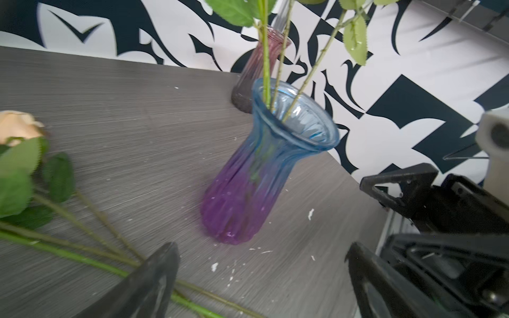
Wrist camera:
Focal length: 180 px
If I widen the canvas only on the side where the green stem near (61, 211) lies relative to the gripper, do I extend the left or right edge?
Left.
To nest the vase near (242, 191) onto the green stem near (61, 211), which horizontal direction must the vase move as the camera sees it: left or right?
Left.
If the vase rolls and bumps the thin stem near (87, 202), does the thin stem near (87, 202) get pushed right or left as the camera sees it?
Left.
